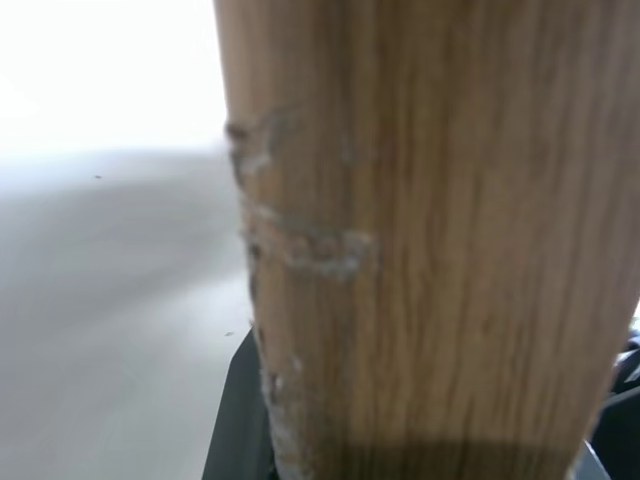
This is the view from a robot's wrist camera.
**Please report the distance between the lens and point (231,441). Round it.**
Around 6 cm.

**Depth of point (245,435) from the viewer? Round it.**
Depth: 6 cm.

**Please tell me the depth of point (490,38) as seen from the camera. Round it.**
The camera is 3 cm from point (490,38).

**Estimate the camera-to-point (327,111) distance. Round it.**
Depth: 4 cm.

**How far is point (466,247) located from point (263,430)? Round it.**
My estimate is 4 cm.

